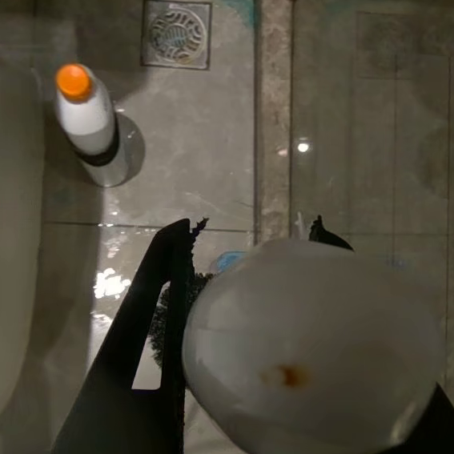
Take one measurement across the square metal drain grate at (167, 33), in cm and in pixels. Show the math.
Real size ~ 9.8 cm
Edge pixels: (142, 32), (209, 36)
Size in the image = sqrt((209 - 142)**2 + (36 - 32)**2) = 67 px
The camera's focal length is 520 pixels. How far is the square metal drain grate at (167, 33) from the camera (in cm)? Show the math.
Distance = focal length * real size / size in the image = 520 * 9.8 / 67 = 76.1 cm
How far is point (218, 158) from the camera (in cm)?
75.4
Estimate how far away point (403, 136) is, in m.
0.755
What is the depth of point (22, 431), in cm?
71.9
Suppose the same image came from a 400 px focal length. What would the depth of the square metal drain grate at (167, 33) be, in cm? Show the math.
Distance = focal length * real size / size in the image = 400 * 9.8 / 67 = 58.5 cm
